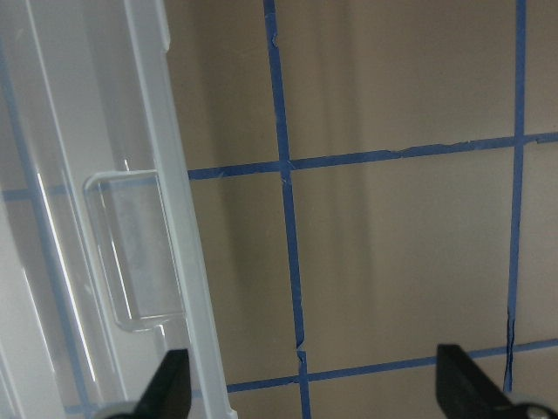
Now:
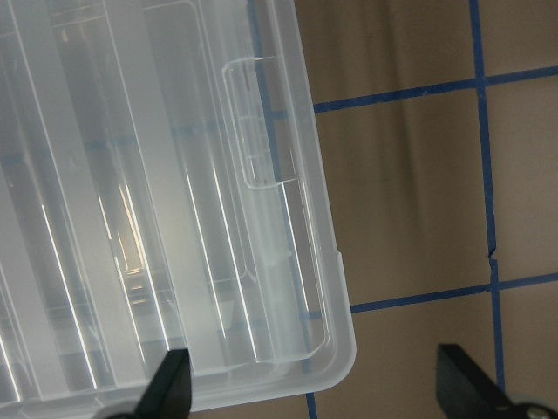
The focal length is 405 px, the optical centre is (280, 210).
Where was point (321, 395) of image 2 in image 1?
out of view
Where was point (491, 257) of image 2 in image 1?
[299, 348]
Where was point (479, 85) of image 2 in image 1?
[283, 169]
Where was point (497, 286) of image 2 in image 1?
[305, 378]
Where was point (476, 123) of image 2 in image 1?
[280, 210]
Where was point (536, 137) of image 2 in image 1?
[348, 227]
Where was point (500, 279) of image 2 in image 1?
[309, 371]
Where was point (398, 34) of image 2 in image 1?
[188, 107]
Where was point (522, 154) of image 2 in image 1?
[332, 244]
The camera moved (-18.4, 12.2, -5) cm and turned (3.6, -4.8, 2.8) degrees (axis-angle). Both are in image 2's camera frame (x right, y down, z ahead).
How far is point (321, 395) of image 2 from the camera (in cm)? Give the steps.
In image 1: out of view, so can't triangulate
Estimated depth ≈ 50.4 cm
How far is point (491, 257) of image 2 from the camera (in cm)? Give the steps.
In image 1: (299, 348)
Lens distortion: small
Corrected for the turn = (299, 348) rotated by (-3.6, 4.8, -2.8) degrees = (342, 376)
Parallax in x = 342 − 491 = -149 px
Pixels from centre = 342 − 280 = 62 px
Depth = (focal length × move right − pixels from centre × move ahead) / parallax = (405 × (-18.4) − 62 × (-5)) / (-149) = (-7452 − (-310)) / (-149) = -7142 / (-149) = 47.9 cm
